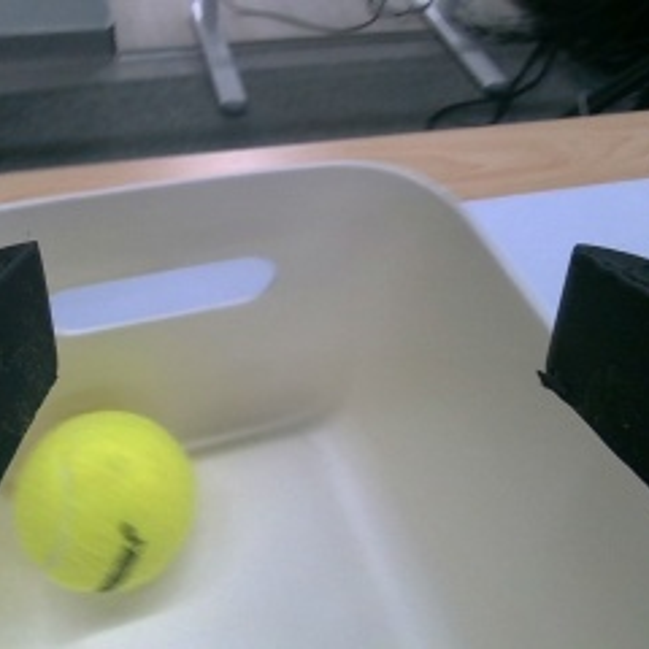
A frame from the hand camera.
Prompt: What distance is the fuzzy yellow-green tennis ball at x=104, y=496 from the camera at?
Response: 19.8 centimetres

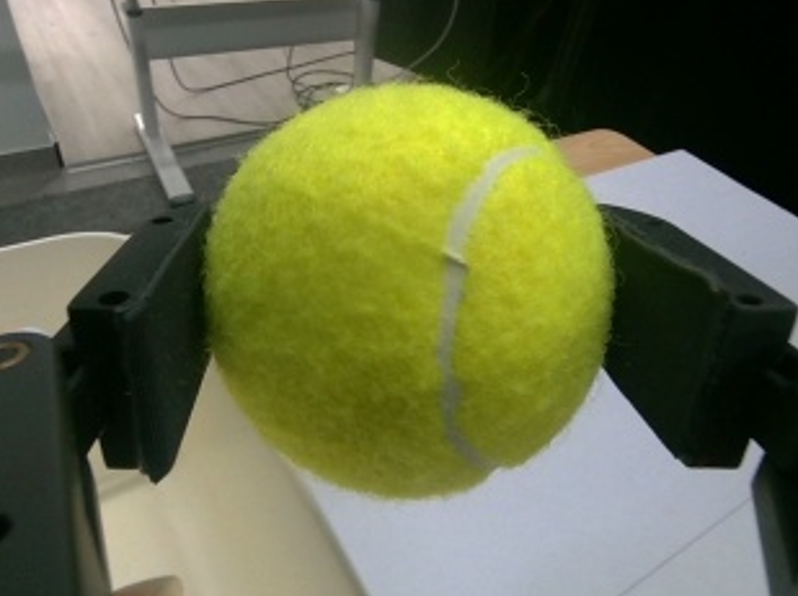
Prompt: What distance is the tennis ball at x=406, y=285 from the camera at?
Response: 7.8 centimetres

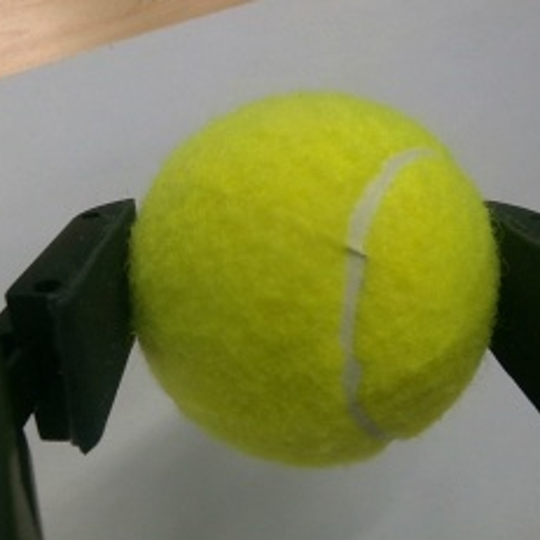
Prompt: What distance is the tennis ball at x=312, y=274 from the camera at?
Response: 7.7 centimetres

